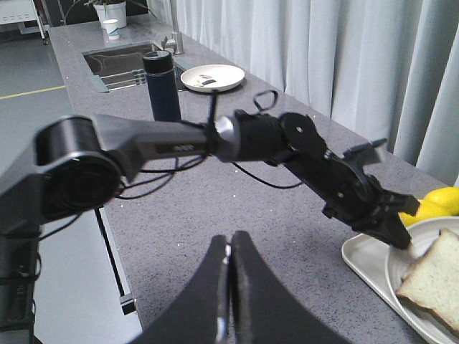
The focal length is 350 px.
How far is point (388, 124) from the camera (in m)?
0.828
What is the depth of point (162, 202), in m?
0.713
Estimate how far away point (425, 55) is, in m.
0.695
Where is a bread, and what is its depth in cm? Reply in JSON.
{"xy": [429, 288], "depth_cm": 46.0}
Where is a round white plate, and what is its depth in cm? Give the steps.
Position in the image: (208, 78)
Edges: (181, 78), (242, 78)
Apparent span = 242 − 181 = 61 px
Physical span ≈ 21.5 cm
Depth = focal length × physical span / apparent span = 350 × 21.5 / 61 = 123.4 cm
